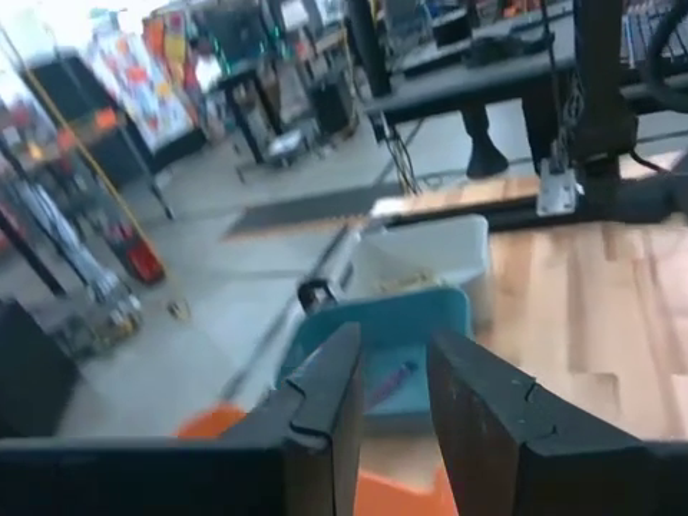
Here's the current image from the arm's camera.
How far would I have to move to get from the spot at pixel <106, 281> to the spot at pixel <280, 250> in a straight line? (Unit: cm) About 137.8 centimetres.
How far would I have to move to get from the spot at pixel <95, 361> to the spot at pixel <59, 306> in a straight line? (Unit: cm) About 89.6 centimetres.
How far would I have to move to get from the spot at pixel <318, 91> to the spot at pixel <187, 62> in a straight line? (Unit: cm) About 225.4 centimetres.
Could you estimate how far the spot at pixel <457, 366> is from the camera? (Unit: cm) About 8.0 centimetres.
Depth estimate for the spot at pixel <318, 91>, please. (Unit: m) About 4.249 metres.
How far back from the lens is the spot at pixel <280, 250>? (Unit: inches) About 117.8 inches.
